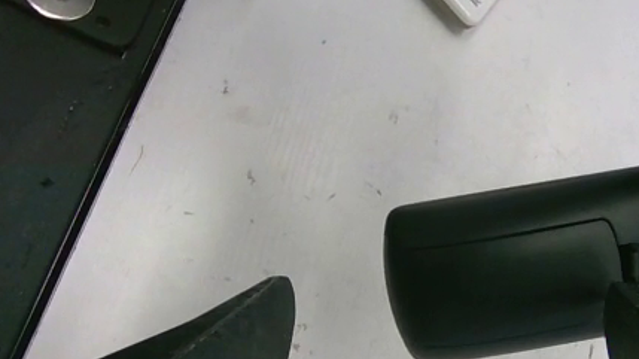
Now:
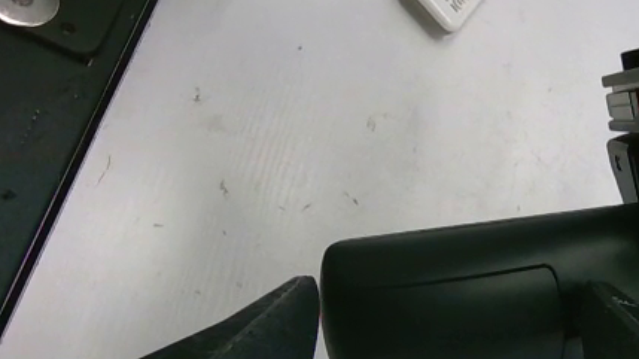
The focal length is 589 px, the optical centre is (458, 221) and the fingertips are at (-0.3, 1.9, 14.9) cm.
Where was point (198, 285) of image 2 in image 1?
[228, 272]
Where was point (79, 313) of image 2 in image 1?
[114, 297]
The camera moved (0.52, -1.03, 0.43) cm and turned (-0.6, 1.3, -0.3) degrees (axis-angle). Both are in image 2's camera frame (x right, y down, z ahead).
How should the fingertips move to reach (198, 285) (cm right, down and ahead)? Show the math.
Match in image 1: (228, 272)
Lens distortion: small
Corrected for the turn = (228, 272) rotated by (0.6, -1.3, 0.3) degrees = (212, 265)
Shift in y = 265 - 285 = -20 px
Pixels from centre = 265 - 221 = 44 px
Depth = (focal length · move down - pixels from centre · move ahead) / shift = (589 · (-1.03) - 44 · 0.43) / (-20) = (-606.67 - 18.92) / (-20) = -625.59 / (-20) = 31.3 cm
Right of the camera = (x - centre x) · depth / focal length = (198 - 458) · 31.3 / 589 = -13.8 cm
Down from the camera = (y - centre y) · depth / focal length = (285 - 221) · 31.3 / 589 = 3.4 cm
Offset = (right, down, depth) - fingertips = (-13.8, 3.4, 31.3) - (-0.3, 1.9, 14.9) = (-13.5, 1.5, 16.4) cm
Between the fingers? no
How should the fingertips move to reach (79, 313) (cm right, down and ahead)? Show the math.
Match in image 1: (114, 297)
Lens distortion: small
Corrected for the turn = (114, 297) rotated by (0.6, -1.3, 0.3) degrees = (96, 290)
Shift in y = 290 - 313 = -23 px
Pixels from centre = 290 - 221 = 69 px
Depth = (focal length · move down - pixels from centre · move ahead) / shift = (589 · (-1.03) - 69 · 0.43) / (-23) = (-606.67 - 29.67) / (-23) = -636.34 / (-23) = 27.7 cm
Right of the camera ≈ -18.1 cm
Down from the camera ≈ 4.4 cm
Offset = (right, down, depth) - fingertips = (-18.1, 4.4, 27.7) - (-0.3, 1.9, 14.9) = (-17.8, 2.5, 12.8) cm
Between the fingers? no
